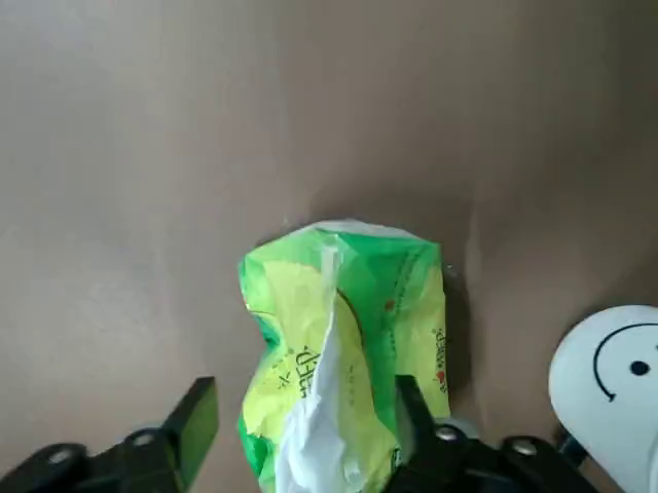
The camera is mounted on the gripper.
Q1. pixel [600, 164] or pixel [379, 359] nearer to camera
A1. pixel [379, 359]

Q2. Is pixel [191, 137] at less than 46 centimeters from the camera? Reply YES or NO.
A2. YES

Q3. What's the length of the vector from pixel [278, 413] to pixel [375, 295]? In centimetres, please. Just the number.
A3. 7.0

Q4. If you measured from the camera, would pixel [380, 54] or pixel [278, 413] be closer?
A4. pixel [278, 413]

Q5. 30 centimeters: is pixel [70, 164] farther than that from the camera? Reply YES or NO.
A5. NO

